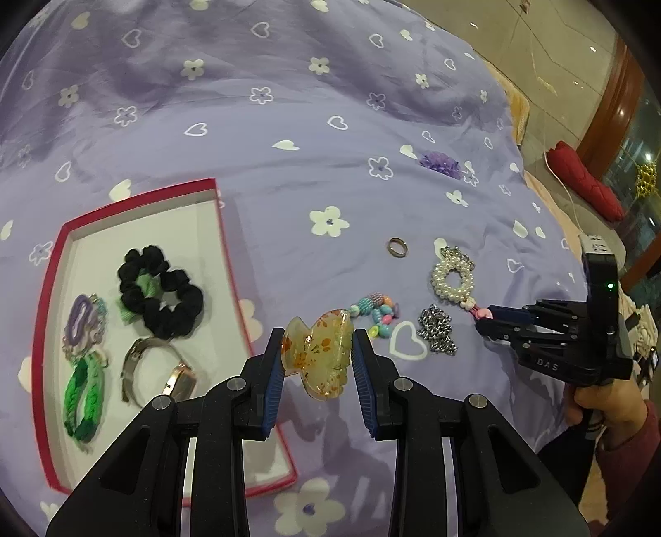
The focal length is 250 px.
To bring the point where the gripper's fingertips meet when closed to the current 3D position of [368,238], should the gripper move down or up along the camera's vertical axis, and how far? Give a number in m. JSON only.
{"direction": "up", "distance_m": 0.071}

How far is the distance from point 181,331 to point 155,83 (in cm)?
40.8

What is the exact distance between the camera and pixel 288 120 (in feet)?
1.213

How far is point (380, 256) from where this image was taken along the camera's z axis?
10.23 inches

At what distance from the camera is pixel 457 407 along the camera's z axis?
66 mm

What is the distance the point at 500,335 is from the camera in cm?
19.3

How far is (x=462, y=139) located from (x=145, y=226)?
702 millimetres

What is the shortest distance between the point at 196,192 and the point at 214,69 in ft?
0.911

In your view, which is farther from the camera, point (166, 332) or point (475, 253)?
point (475, 253)

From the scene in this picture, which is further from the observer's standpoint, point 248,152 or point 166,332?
point 248,152

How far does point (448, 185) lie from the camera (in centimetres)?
37.4

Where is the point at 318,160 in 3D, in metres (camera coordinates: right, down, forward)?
(-0.001, -0.153, 0.329)

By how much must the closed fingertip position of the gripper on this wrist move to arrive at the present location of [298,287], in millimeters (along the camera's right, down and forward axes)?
(-18, -21, 90)

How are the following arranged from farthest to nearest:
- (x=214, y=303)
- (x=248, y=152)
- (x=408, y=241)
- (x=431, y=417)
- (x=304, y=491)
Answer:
(x=248, y=152) → (x=408, y=241) → (x=214, y=303) → (x=304, y=491) → (x=431, y=417)

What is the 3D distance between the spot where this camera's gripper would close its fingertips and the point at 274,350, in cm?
3.7

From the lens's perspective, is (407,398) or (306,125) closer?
(407,398)

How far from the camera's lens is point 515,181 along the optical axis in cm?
57.9

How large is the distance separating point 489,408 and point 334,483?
11.2 cm

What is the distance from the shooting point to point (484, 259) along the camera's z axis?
11.59 inches

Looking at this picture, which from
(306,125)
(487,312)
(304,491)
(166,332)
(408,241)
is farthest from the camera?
(306,125)

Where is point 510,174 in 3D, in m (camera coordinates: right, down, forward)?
(0.586, -0.298, 0.577)

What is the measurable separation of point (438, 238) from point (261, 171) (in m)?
0.238

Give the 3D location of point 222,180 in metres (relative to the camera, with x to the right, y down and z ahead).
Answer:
(-0.118, -0.112, 0.284)

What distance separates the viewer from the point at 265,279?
0.220 m

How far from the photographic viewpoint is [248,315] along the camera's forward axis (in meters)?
0.196

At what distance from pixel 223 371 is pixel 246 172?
0.236 m

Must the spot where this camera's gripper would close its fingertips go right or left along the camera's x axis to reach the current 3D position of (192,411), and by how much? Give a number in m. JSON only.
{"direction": "left", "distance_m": 0.040}
